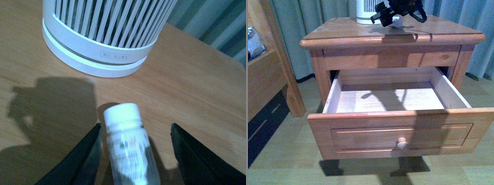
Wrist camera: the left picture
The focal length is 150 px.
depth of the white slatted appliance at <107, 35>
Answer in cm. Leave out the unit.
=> 15.2
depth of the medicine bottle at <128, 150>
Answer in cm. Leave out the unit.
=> 10.9
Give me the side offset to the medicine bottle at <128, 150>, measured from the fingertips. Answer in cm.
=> left by 0.4
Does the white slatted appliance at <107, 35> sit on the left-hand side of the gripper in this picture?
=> Yes
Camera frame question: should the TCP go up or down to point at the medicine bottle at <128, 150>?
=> down
